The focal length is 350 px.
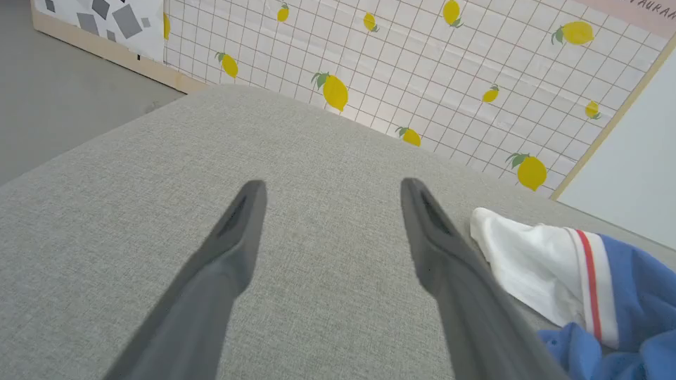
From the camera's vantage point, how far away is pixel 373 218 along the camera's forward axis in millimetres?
312

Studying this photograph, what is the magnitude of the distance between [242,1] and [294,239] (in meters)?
0.878

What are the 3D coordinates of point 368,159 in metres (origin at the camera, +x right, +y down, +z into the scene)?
(0.035, -0.037, 0.397)

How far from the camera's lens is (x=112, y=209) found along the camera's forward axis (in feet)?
0.808

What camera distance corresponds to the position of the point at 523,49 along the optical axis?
816 mm

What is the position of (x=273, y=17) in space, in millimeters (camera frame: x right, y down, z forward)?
(-177, -479, 904)

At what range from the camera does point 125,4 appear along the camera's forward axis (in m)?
0.983

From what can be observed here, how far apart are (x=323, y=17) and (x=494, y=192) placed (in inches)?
26.82

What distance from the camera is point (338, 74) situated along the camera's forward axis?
95.1 cm

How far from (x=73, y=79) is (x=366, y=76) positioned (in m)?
0.916

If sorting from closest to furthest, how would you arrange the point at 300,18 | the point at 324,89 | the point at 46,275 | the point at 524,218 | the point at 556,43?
the point at 46,275
the point at 524,218
the point at 556,43
the point at 300,18
the point at 324,89

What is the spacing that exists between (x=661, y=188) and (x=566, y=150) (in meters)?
0.467

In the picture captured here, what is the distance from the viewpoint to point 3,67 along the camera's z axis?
36.74 inches

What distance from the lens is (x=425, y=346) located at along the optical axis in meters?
0.231

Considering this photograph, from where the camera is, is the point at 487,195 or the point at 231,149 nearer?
the point at 231,149

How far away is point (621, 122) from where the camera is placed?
1007mm

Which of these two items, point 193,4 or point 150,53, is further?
point 150,53

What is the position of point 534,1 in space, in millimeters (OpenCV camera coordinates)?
(447, -429, 758)

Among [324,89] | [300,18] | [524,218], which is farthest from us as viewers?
[324,89]

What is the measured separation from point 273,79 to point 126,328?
917 mm

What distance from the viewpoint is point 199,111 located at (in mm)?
394

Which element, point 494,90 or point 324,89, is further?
point 324,89

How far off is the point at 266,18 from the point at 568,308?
93.2cm
